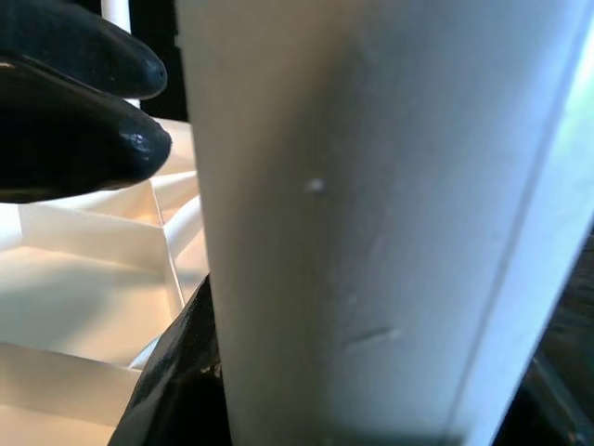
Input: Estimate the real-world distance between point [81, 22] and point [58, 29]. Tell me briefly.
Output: Approximately 0.7 cm.
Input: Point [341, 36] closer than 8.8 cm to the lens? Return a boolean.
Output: true
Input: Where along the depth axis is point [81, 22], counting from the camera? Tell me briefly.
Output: Looks like 12.0 cm.
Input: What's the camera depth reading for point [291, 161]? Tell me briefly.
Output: Looks like 4.4 cm.
